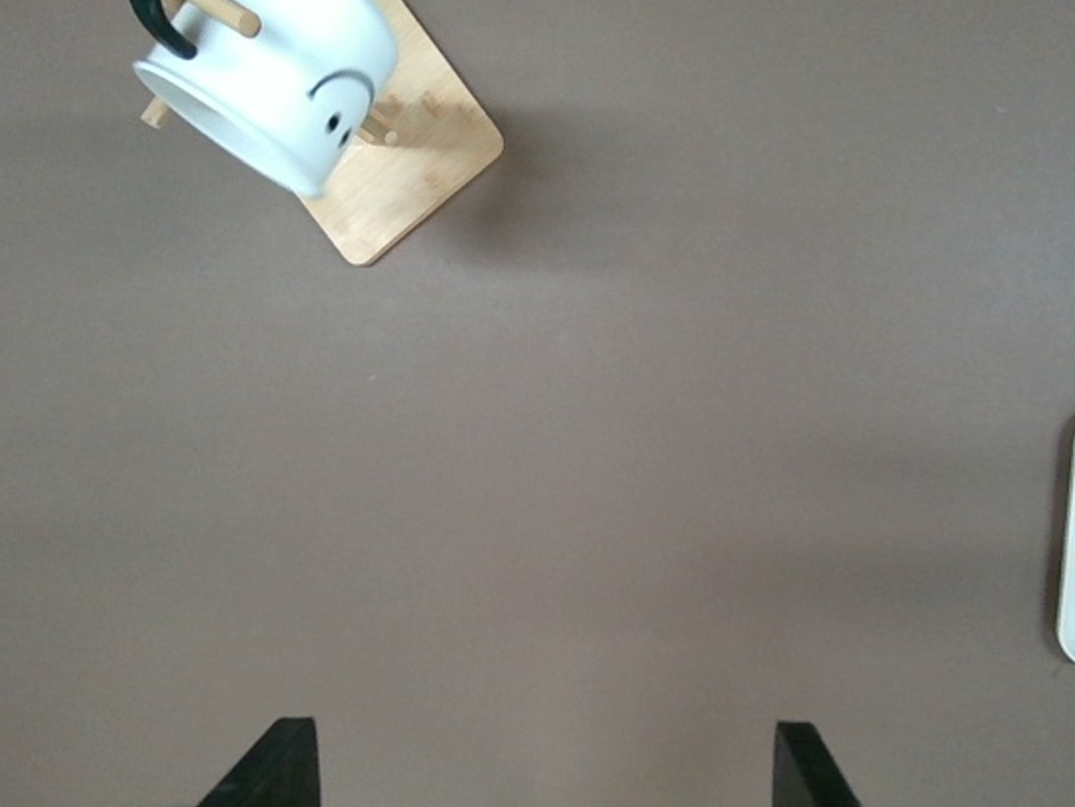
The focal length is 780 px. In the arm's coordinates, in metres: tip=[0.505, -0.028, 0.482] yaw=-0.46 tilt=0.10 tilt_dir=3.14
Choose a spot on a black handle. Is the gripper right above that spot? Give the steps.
Black handle: at (178, 42)
Going straight down, the gripper lands at: (636, 467)
Offset right in the image ≈ -0.176 m
Offset up in the image ≈ 0.222 m
Image right, in the arm's axes = (cos(yaw), sin(yaw)) = (cos(-0.46), sin(-0.46)) = (0.896, -0.444)
Image up, in the arm's axes = (-sin(yaw), cos(yaw)) = (0.444, 0.896)
Move = offset right · image right + offset up · image up = -0.176 · (0.896, -0.444) + 0.222 · (0.444, 0.896) = (-0.059, 0.277) m
Target = tip + move = (0.505, -0.028) + (-0.059, 0.277) = (0.446, 0.249) m
Length of the move = √((-0.059)² + 0.277²) = 0.283 m
Lined up (within 0.02 m)? 0.283 ≥ 0.02, so no
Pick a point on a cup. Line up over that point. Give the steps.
Cup: at (280, 96)
Going straight down, the gripper lands at: (636, 467)
Offset right in the image ≈ -0.142 m
Offset up in the image ≈ 0.205 m
Image right, in the arm's axes = (cos(yaw), sin(yaw)) = (cos(-0.46), sin(-0.46)) = (0.896, -0.444)
Image up, in the arm's axes = (-sin(yaw), cos(yaw)) = (0.444, 0.896)
Move = offset right · image right + offset up · image up = -0.142 · (0.896, -0.444) + 0.205 · (0.444, 0.896) = (-0.036, 0.247) m
Target = tip + move = (0.505, -0.028) + (-0.036, 0.247) = (0.469, 0.219) m
Length of the move = √((-0.036)² + 0.247²) = 0.250 m
Lined up before moving (within 0.02 m)? 0.250 ≥ 0.02, so no
